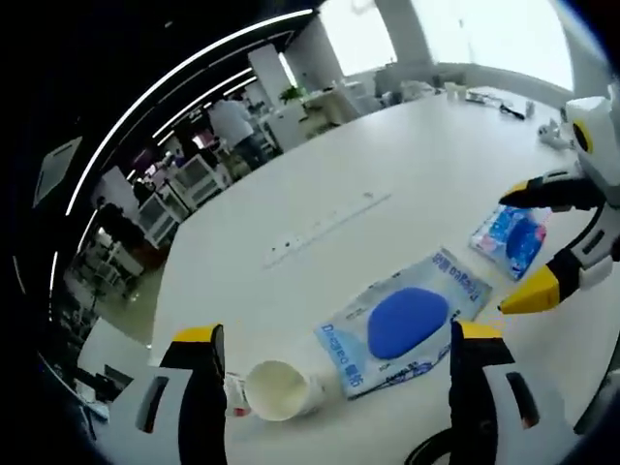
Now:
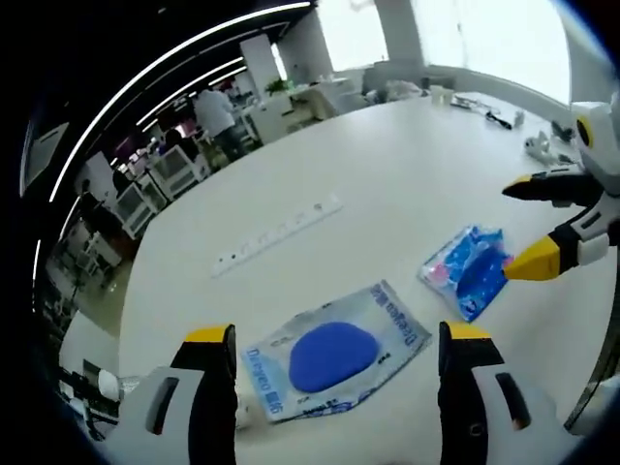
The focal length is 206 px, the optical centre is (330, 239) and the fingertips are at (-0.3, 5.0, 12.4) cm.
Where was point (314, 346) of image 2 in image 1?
[389, 313]
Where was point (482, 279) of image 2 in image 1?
[521, 246]
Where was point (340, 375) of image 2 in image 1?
[418, 337]
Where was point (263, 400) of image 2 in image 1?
[343, 375]
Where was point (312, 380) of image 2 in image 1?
[391, 346]
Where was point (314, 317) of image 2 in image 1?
[386, 286]
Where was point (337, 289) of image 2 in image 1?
[398, 260]
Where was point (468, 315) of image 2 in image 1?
[516, 273]
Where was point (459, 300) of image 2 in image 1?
[508, 260]
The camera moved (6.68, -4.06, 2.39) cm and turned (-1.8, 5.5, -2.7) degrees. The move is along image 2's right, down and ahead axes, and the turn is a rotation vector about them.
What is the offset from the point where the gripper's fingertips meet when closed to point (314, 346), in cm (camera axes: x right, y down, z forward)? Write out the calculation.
In image 1: (389, 313)
Lens distortion: too large to triangulate
Depth ≈ 22.3 cm
Right of the camera ≈ -1.9 cm
Down from the camera ≈ 12.8 cm
From the fingertips = (right, down, depth) - fingertips = (-1.9, 12.8, 22.3) - (-0.3, 5.0, 12.4) = (-1.6, 7.8, 9.9) cm
Would the fingertips close on that exact spot? no
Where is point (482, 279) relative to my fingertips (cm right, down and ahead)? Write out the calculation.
In image 1: (521, 246)
Lens distortion: too large to triangulate
Depth ≈ 21.9 cm
Right of the camera ≈ 20.7 cm
Down from the camera ≈ 5.4 cm
From the fingertips = (right, down, depth) - fingertips = (20.7, 5.4, 21.9) - (-0.3, 5.0, 12.4) = (21.0, 0.4, 9.5) cm
Would the fingertips close on that exact spot? no
